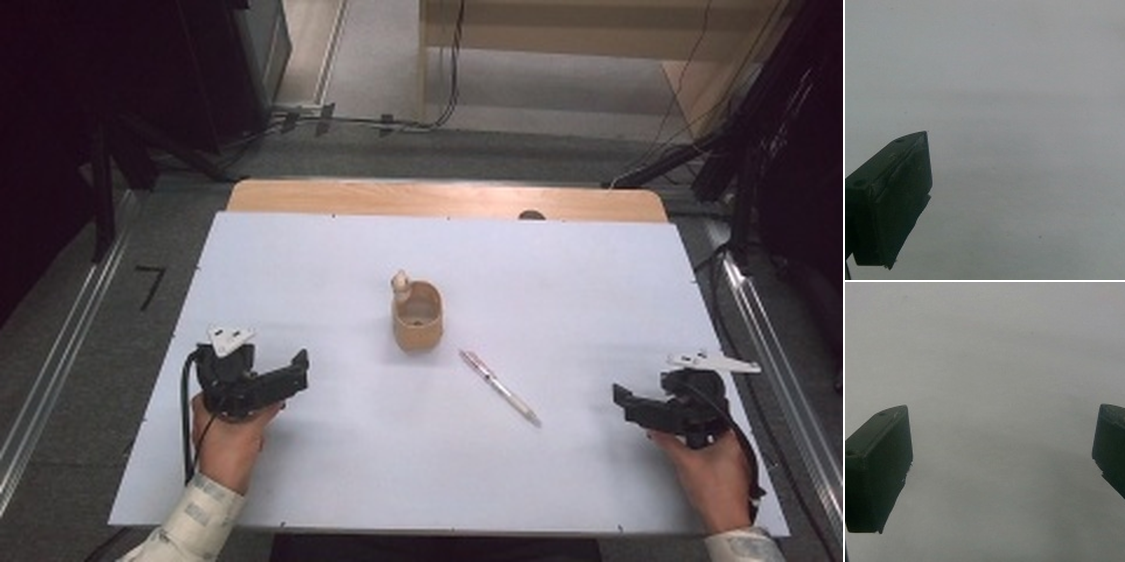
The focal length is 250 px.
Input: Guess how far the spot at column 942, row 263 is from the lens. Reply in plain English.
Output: Somewhere near 12 cm.
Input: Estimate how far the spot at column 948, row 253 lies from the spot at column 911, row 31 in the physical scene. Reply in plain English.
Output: Around 18 cm, point to point.
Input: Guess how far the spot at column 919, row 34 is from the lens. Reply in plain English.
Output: The spot at column 919, row 34 sits about 21 cm away.
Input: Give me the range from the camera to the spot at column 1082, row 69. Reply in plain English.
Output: 20 cm or so.
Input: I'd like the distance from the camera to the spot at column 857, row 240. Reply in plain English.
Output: Approximately 7 cm.
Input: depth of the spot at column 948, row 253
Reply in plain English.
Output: I'd say 13 cm.
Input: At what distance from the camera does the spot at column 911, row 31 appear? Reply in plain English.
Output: About 21 cm from the camera.
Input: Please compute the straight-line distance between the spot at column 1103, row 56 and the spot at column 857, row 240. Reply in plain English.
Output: Looks like 22 cm.
